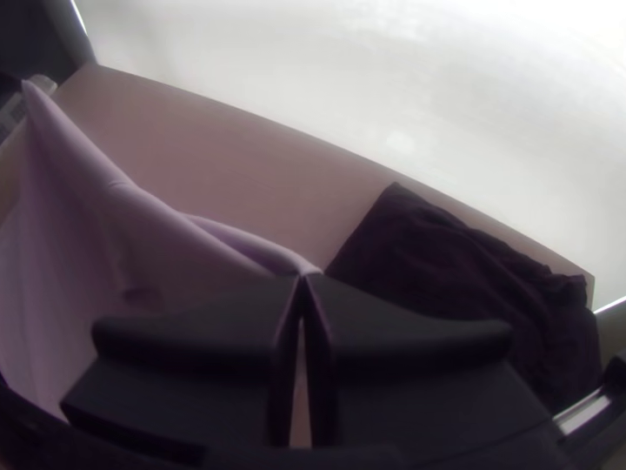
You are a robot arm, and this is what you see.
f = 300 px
Input: What distance separates the spot at pixel (x=535, y=288) from the camera?
Output: 24.5 cm
Input: What distance separates the spot at pixel (x=364, y=132) from the camera?
Output: 47.5 cm
Input: What distance separates the spot at pixel (x=316, y=86) from the camera?
Output: 44.6 cm
